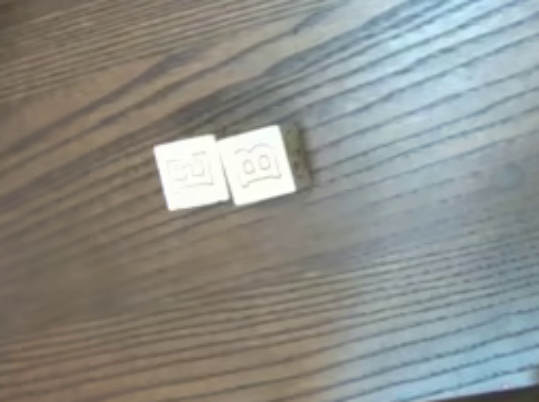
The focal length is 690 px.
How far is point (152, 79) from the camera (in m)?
0.338
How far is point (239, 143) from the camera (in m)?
0.304
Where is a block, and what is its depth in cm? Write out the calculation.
Pixel: (188, 156)
Opposite edges: (184, 141), (199, 205)
Apparent size = sqrt((199 - 184)^2 + (205 - 141)^2) = 66 px
Real size: about 3.0 cm
Distance = focal length * real size / apparent size = 690 * 3.0 / 66 = 31.4 cm
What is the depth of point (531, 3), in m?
0.296
